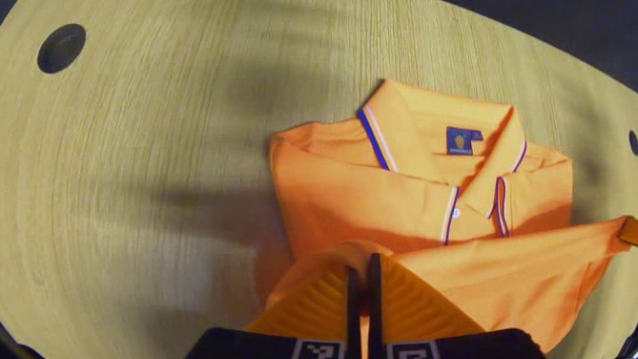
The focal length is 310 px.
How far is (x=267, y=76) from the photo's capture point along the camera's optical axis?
0.239 metres

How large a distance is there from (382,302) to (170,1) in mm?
316

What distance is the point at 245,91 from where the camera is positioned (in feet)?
0.769

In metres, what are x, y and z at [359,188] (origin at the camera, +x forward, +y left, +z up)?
(0.235, -0.031, -0.008)

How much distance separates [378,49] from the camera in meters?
0.260

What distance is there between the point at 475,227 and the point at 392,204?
0.089m

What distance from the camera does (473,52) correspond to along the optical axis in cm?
28.0

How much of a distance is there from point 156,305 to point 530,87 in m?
0.460

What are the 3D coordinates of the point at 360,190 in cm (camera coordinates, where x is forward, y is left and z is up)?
(23.5, -3.2, -1.0)

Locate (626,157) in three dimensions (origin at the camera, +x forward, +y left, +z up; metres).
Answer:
(0.302, -0.485, 0.011)

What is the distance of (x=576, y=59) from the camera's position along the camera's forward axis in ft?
1.012

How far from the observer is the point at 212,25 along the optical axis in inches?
9.08

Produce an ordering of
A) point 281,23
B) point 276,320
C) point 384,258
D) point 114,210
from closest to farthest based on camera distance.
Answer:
point 276,320, point 384,258, point 114,210, point 281,23

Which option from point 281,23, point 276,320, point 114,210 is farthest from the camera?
point 281,23

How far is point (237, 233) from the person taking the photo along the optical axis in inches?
8.66

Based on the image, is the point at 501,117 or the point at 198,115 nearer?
the point at 198,115

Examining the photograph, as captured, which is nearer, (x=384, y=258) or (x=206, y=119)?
(x=384, y=258)

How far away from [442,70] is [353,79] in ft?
0.325

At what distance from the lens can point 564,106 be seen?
0.290 meters

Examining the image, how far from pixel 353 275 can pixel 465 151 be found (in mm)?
197

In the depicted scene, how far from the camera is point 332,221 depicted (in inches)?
8.94

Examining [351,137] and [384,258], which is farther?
[351,137]

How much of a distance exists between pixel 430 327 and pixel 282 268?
14.9 centimetres
